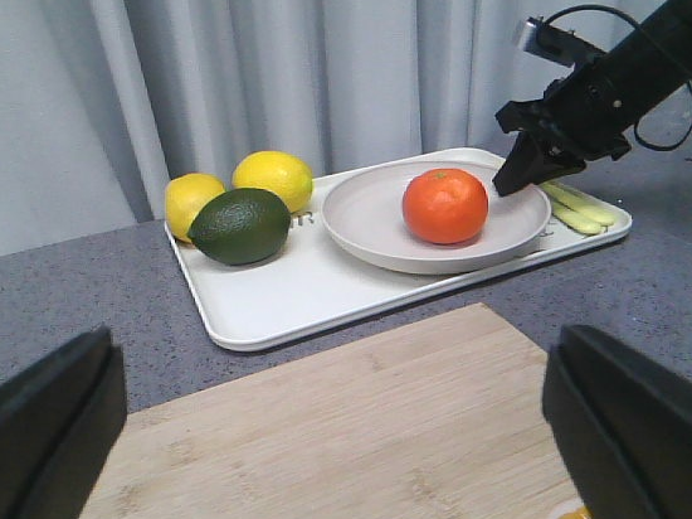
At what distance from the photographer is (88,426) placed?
8.5 cm

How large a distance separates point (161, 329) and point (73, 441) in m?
0.397

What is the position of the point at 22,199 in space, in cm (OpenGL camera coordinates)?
(-30.6, 5.7, -57.9)

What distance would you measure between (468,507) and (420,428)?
0.173ft

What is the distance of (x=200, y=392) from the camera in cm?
37.7

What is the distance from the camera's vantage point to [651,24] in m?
0.446

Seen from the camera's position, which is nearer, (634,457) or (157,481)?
(634,457)

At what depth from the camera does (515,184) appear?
1.828 feet

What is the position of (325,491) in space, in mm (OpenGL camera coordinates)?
(-10, -113, -310)

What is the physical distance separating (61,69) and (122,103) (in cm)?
6.2

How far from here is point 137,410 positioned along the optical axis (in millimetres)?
386

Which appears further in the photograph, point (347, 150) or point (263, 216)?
point (347, 150)

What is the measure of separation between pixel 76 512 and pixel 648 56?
480 millimetres

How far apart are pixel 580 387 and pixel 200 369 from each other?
35.8cm

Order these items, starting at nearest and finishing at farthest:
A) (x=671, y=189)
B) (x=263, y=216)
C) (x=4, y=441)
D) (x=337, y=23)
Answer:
(x=4, y=441) → (x=263, y=216) → (x=671, y=189) → (x=337, y=23)

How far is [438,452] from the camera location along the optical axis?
327 mm

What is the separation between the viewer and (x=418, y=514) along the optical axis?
29.6 centimetres

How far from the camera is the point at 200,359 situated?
0.429 m

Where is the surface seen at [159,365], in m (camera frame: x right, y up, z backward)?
(-0.128, -0.073, -0.426)

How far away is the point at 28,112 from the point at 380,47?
0.369 metres

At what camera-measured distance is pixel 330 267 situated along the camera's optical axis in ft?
1.714

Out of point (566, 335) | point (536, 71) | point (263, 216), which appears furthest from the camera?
point (536, 71)

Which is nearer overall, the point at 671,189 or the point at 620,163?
the point at 671,189
